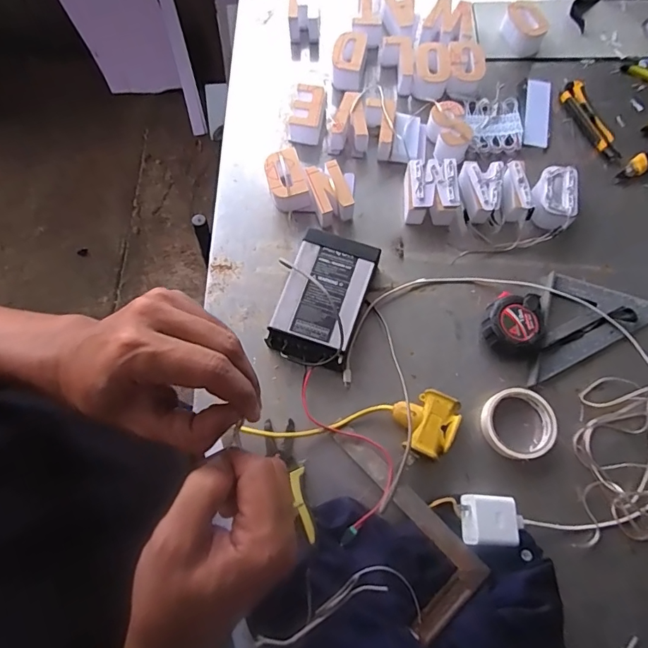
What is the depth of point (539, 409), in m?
0.605
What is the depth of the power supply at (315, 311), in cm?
65.9
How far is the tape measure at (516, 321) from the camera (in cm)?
65.1
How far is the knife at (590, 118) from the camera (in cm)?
78.5
